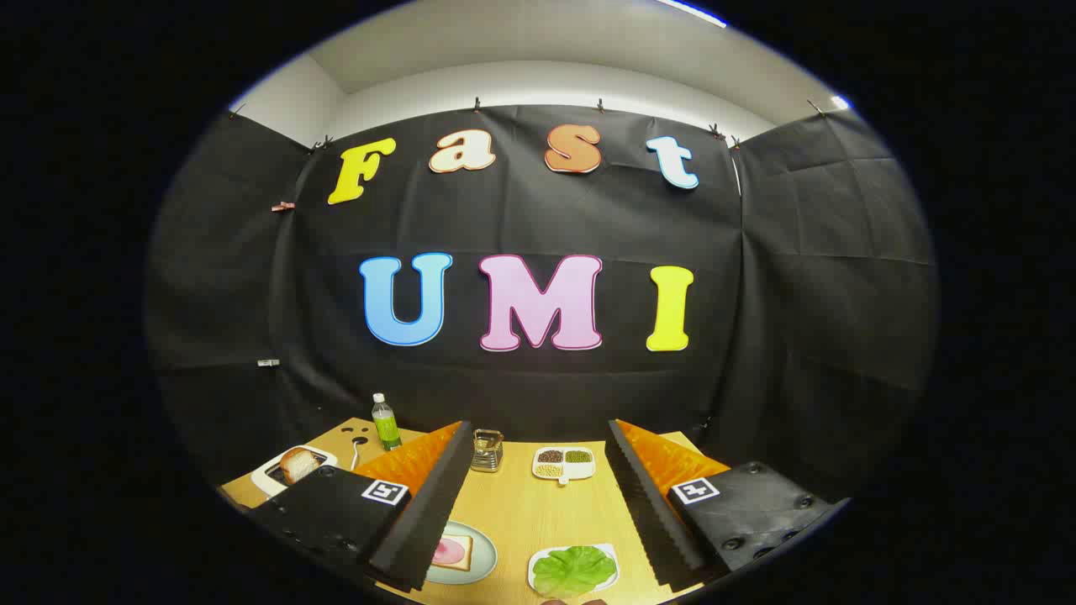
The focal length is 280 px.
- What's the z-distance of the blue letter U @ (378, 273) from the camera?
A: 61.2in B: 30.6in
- B: 30.6in
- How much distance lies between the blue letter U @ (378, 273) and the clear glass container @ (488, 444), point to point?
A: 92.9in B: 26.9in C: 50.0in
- B: 26.9in
